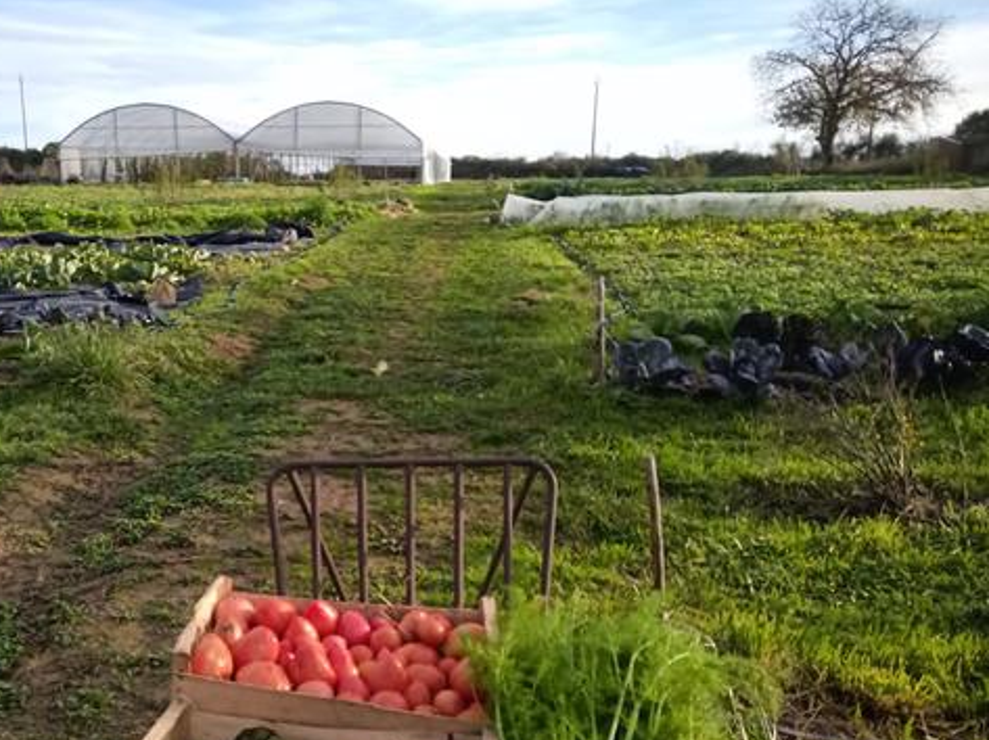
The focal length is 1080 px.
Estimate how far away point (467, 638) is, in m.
3.01
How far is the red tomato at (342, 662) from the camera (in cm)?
292.6
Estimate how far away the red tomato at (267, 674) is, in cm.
280.3
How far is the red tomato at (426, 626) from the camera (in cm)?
314.8
